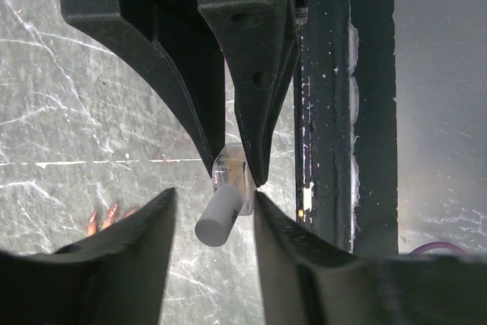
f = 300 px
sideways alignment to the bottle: right: 0.8 cm
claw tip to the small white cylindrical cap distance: 2.4 cm
